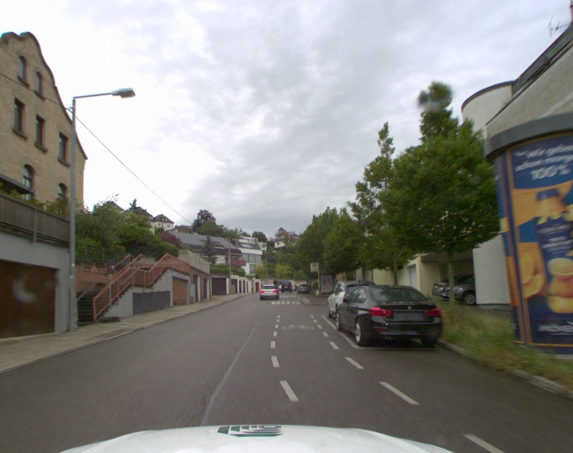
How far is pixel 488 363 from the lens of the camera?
23.2 ft

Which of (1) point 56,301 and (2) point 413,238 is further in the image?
(1) point 56,301

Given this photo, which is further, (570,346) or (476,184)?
(476,184)

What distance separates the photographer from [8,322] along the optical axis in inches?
413

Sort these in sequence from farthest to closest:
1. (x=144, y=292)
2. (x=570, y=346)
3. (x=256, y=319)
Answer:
(x=144, y=292), (x=256, y=319), (x=570, y=346)

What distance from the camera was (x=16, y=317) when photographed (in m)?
10.9

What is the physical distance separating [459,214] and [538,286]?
424cm

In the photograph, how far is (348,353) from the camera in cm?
811

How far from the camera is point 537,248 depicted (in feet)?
22.7

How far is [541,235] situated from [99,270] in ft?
67.5

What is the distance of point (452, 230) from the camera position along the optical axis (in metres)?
11.1

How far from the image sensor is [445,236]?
11.2m

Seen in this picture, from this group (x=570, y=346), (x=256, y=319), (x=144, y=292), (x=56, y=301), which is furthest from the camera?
(x=144, y=292)

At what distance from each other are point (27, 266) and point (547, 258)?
1342 cm

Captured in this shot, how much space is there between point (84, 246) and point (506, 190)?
765 inches

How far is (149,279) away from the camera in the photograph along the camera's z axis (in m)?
21.4

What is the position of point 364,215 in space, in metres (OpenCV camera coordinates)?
(3.50, -0.43, 18.94)

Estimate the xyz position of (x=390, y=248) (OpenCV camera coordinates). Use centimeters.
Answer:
(444, 105, 1773)

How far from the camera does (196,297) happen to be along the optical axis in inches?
1229

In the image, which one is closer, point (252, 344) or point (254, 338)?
point (252, 344)

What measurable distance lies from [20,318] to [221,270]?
41743 mm

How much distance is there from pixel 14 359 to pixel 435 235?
1081 centimetres

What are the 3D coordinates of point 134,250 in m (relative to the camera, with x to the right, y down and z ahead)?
(-12.73, 1.98, 31.08)
